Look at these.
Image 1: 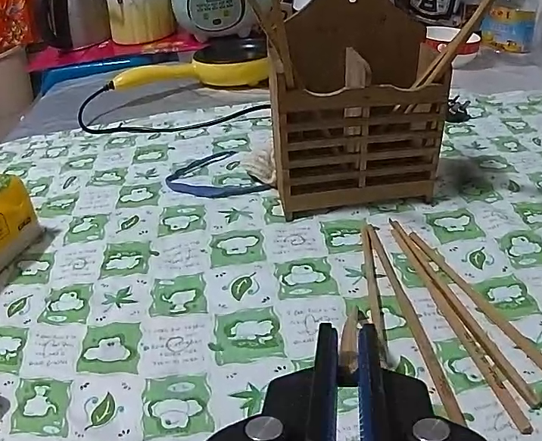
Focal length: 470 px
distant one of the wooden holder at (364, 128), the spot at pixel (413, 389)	the wooden holder at (364, 128)
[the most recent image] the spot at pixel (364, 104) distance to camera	14.1 inches
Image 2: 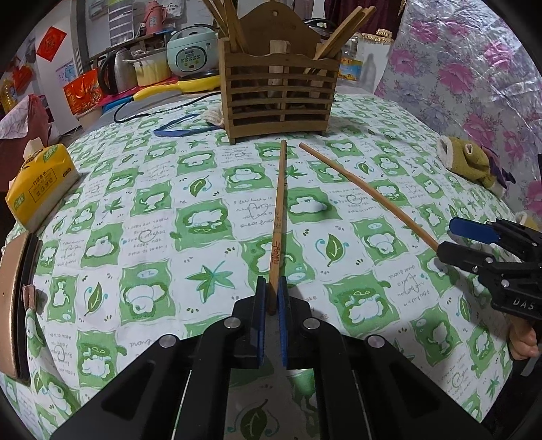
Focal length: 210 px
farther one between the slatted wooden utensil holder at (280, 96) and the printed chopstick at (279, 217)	the slatted wooden utensil holder
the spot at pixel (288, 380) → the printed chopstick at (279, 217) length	4.6 inches
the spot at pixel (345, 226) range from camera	6.6 inches
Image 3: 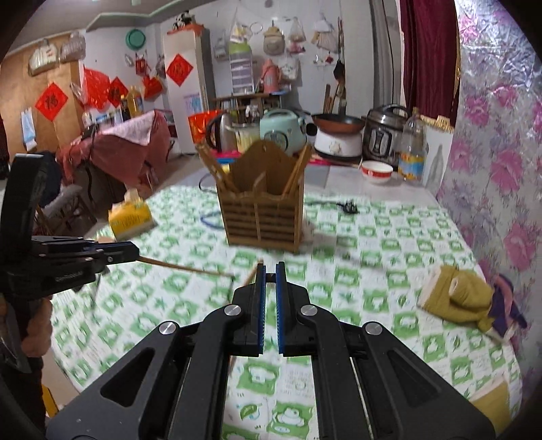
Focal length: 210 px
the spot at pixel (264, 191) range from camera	14.5 inches
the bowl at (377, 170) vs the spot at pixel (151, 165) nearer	the bowl at (377, 170)
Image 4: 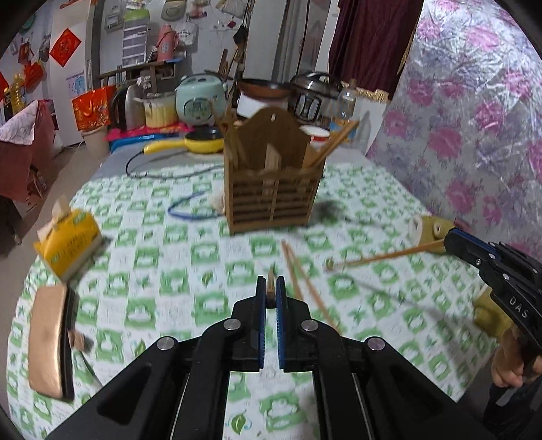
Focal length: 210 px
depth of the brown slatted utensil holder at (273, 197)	12.9 inches
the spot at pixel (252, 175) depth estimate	11.4 inches
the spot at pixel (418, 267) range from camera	13.2 inches
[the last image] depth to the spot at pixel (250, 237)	13.8 inches
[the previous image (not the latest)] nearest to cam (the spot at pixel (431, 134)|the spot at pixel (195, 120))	the spot at pixel (431, 134)
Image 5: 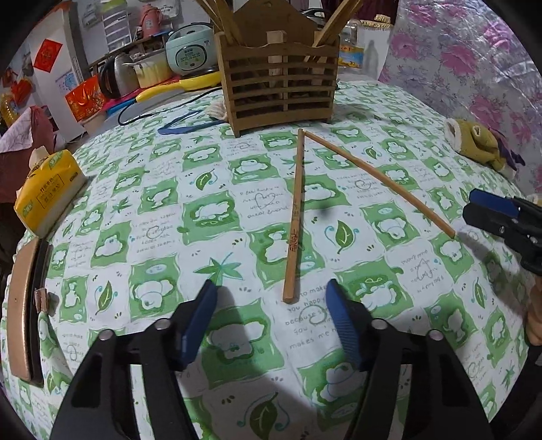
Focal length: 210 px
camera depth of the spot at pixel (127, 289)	4.7 inches
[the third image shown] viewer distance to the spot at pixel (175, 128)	99.1 inches
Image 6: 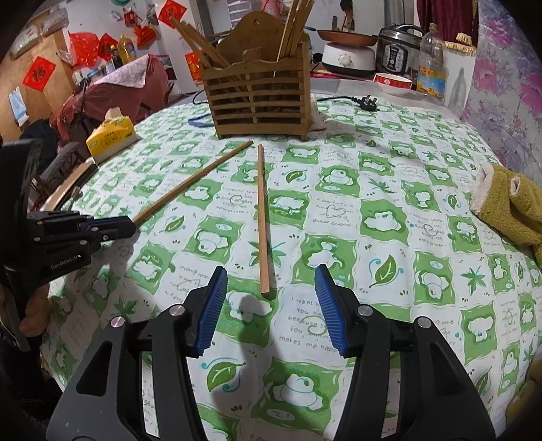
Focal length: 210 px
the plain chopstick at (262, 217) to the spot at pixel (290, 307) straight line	3.1 inches
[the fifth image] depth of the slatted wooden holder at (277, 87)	8.2 inches
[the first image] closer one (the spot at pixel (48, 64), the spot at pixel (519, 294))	the spot at pixel (519, 294)
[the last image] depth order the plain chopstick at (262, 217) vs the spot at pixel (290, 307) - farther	the plain chopstick at (262, 217)
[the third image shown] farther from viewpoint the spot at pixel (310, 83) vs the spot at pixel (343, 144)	the spot at pixel (310, 83)
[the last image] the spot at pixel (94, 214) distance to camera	8.5 inches
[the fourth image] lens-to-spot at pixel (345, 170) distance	23.7 inches
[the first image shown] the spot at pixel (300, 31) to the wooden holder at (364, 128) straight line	4.0 inches
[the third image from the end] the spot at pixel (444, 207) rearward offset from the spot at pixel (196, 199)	3.7 inches
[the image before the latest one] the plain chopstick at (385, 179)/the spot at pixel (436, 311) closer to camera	the spot at pixel (436, 311)
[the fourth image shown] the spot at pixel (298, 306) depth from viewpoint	3.6 inches
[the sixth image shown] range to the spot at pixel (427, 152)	9.0 inches
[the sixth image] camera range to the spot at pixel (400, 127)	11.4 inches
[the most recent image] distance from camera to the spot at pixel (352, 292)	3.5 inches
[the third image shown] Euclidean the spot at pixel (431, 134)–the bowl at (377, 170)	15.4 inches
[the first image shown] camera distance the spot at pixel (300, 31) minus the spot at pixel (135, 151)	-6.6 inches
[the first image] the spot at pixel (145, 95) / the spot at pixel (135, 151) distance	8.7 inches
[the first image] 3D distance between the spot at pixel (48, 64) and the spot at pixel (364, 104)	34.2 inches
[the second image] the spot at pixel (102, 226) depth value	5.8 inches
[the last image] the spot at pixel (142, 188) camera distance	9.4 inches
